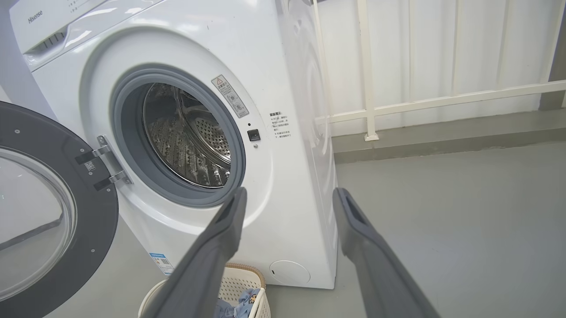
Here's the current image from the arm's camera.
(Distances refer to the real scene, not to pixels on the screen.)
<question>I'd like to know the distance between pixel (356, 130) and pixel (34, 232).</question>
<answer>122.2 cm</answer>
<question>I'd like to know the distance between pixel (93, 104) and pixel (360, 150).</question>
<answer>103.4 cm</answer>
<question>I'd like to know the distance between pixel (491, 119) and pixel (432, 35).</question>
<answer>52.1 cm</answer>
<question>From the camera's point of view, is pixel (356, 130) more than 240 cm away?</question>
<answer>no</answer>
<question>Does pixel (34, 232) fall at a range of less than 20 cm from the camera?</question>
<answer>no</answer>
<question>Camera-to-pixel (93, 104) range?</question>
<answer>45.6 cm</answer>
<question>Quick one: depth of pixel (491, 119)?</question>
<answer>100.5 cm</answer>
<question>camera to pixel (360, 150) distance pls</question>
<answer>110.1 cm</answer>
